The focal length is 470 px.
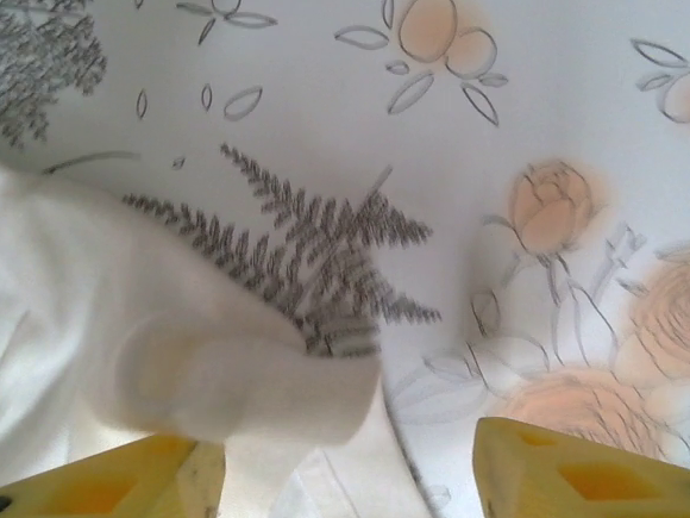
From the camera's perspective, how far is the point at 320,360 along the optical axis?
0.111 m

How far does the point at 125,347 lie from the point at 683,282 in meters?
0.127

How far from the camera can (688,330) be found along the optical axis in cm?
9.9

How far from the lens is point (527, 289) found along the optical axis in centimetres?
10.1

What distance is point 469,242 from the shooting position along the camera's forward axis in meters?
0.100

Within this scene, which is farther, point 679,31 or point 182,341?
point 182,341

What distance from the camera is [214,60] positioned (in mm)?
99

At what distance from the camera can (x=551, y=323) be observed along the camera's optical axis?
0.102 metres

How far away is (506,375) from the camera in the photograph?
0.107 metres

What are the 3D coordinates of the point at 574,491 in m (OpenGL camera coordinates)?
(0.031, -0.032, -0.062)

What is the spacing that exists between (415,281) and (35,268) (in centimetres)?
9.2

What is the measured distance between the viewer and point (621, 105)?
0.295 ft

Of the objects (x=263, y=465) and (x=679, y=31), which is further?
(x=263, y=465)

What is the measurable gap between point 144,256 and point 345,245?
0.156 ft

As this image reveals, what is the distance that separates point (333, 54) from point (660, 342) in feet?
0.305

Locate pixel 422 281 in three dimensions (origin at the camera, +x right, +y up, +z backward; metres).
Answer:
(0.017, -0.005, -0.104)
